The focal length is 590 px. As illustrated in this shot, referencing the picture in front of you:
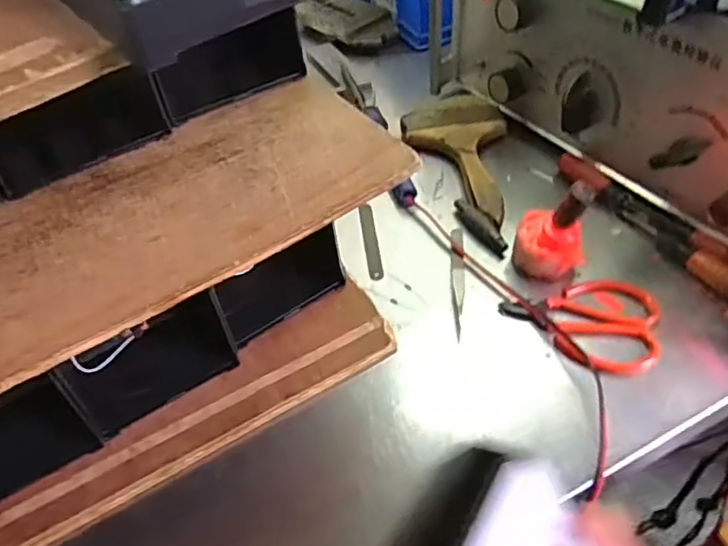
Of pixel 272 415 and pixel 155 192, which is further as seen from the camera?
pixel 272 415

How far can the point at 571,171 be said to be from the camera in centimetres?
54.0

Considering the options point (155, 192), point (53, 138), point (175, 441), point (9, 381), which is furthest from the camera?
point (53, 138)

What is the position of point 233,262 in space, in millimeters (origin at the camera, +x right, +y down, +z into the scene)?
(-65, -5, 290)

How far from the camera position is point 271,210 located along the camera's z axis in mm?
310

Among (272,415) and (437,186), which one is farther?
(437,186)

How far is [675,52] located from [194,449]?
0.435 meters

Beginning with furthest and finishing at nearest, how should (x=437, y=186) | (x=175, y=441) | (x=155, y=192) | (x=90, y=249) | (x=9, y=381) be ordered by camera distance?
(x=437, y=186)
(x=175, y=441)
(x=155, y=192)
(x=90, y=249)
(x=9, y=381)

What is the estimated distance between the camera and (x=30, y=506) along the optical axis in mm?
354

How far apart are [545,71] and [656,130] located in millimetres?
123

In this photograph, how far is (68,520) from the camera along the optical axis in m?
0.349

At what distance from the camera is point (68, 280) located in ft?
0.925

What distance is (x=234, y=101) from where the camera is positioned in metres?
0.392

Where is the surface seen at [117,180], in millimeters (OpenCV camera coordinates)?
(-140, -53, 334)

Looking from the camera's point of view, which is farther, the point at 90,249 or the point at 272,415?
the point at 272,415

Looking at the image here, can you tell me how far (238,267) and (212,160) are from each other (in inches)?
3.40

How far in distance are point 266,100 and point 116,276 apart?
0.544ft

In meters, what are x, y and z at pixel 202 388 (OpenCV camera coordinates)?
(-0.111, 0.080, 0.405)

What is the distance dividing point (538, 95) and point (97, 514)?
0.502 metres

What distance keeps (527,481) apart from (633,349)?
210 mm

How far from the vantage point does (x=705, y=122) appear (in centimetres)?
43.2

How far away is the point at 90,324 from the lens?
26.6 cm

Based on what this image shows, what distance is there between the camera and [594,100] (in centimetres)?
50.6
